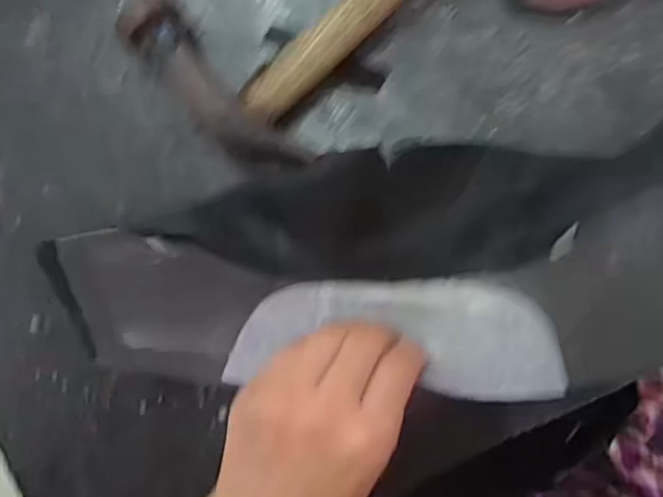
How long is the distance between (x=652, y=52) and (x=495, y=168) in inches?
3.89

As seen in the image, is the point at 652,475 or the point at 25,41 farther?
the point at 652,475

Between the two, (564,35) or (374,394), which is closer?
(374,394)

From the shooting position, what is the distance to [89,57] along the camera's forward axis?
0.333 meters

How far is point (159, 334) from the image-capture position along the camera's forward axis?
28.7cm

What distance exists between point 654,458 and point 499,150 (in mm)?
277

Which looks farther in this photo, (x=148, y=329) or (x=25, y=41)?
(x=25, y=41)

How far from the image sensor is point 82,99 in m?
0.334

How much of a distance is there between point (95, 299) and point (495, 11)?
23.8 centimetres

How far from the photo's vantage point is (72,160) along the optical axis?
33.4 cm

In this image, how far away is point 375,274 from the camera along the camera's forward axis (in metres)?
0.311

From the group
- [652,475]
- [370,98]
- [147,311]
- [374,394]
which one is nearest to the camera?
[374,394]

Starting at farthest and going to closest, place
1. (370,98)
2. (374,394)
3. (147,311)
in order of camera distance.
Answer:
(370,98)
(147,311)
(374,394)

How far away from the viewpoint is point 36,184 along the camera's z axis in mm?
336

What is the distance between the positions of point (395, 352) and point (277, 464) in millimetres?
69

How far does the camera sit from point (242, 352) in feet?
0.978

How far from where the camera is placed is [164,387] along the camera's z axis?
0.328 m

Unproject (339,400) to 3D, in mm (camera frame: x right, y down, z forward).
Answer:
(3, 62, 248)

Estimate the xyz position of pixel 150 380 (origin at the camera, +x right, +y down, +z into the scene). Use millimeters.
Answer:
(-95, 70, 329)

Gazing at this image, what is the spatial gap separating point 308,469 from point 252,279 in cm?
10.0

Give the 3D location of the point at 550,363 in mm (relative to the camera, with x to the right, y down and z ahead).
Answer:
(101, 53, 275)

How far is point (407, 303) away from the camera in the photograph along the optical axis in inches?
12.09

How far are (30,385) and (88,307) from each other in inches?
3.70
